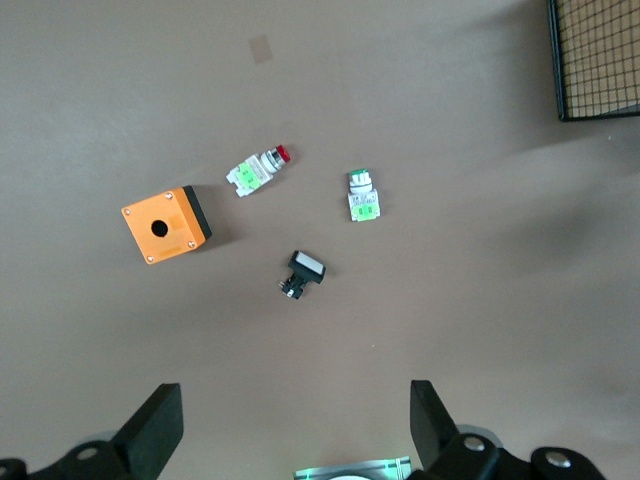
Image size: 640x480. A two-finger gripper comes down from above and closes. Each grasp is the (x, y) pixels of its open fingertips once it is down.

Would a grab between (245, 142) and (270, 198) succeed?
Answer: Yes

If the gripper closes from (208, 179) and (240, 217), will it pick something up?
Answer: No

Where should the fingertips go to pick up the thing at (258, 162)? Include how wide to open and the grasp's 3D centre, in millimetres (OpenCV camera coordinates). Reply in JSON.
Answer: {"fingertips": [[248, 149], [273, 187]], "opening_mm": 58, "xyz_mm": [-82, -100, 510]}

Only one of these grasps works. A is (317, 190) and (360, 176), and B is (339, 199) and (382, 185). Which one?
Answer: B

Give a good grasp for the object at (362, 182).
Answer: [[340, 197], [382, 189]]

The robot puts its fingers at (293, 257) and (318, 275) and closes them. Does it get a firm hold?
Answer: No

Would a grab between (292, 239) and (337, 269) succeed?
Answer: No

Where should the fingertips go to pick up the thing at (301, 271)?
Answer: [[277, 253], [337, 276]]

